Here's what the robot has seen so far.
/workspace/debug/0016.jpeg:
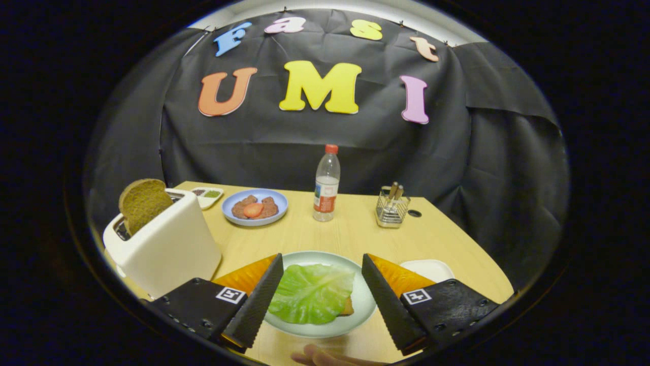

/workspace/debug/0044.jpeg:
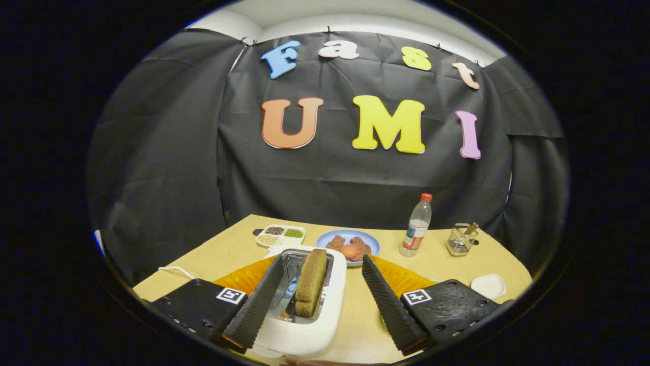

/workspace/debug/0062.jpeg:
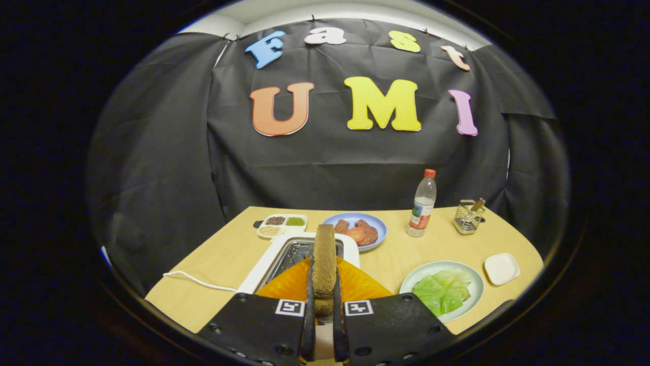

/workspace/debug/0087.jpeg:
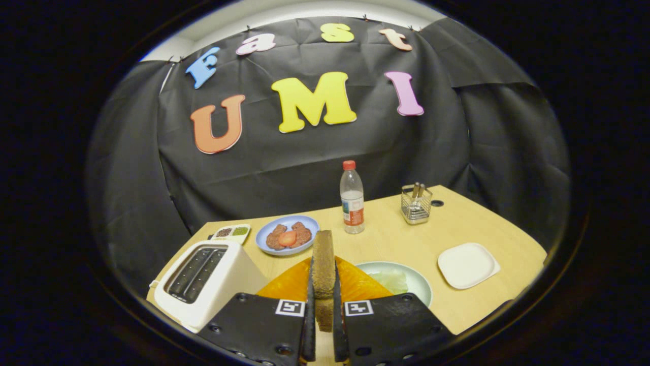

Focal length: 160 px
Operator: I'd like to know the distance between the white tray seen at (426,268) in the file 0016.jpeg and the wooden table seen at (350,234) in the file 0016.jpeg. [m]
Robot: 0.227
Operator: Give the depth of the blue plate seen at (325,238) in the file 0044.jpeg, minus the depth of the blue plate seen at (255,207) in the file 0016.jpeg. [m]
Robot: 0.097
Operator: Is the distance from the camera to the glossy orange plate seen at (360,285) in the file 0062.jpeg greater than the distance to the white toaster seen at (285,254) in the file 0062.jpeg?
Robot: no
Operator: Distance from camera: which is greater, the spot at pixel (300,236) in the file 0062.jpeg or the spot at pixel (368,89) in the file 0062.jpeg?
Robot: spot at pixel (368,89) in the file 0062.jpeg
